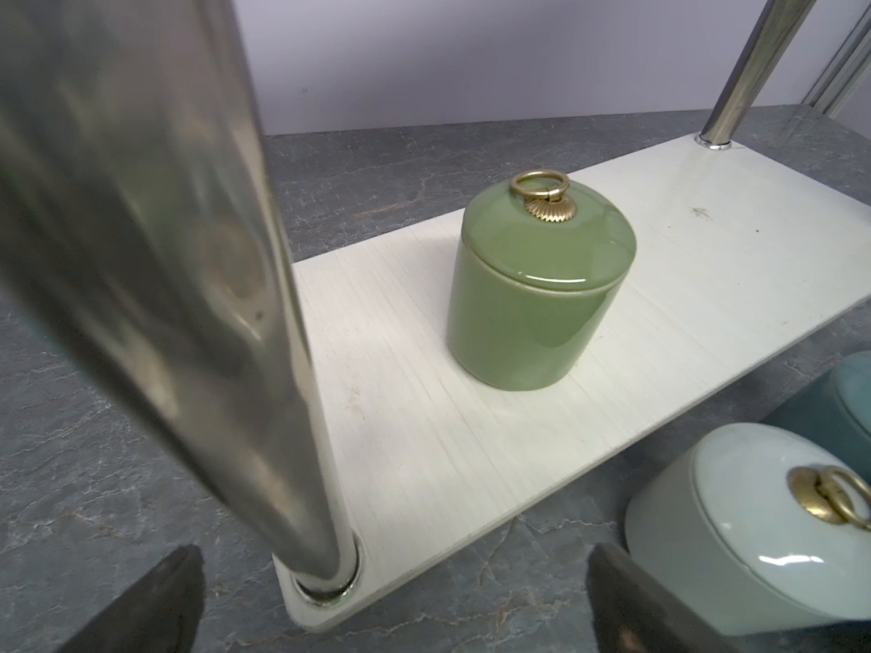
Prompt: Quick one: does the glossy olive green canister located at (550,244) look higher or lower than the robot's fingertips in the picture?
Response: higher

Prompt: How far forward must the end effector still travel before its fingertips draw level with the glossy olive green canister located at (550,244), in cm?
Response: 9.7 centimeters

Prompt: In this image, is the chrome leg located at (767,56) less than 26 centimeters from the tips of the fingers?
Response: nope

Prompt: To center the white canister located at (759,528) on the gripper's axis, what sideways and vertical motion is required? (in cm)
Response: right: 14.4 centimeters and down: 3.9 centimeters

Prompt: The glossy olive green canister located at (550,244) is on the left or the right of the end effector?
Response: right

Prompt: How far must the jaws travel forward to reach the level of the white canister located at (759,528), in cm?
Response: 4.2 centimeters

